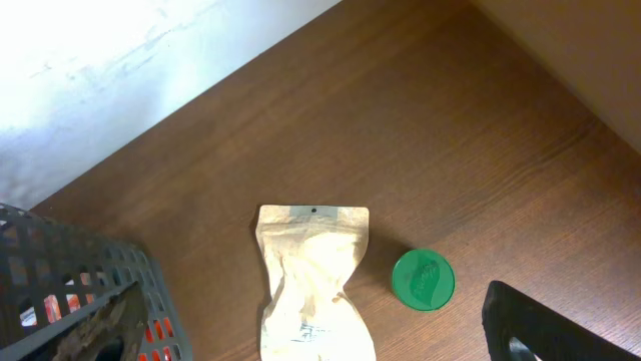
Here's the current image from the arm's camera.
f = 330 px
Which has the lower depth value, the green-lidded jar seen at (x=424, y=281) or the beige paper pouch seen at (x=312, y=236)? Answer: green-lidded jar
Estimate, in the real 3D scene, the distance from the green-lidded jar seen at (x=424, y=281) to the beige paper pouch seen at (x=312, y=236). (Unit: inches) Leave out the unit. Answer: 5.9
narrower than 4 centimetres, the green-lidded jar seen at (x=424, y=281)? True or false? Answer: False
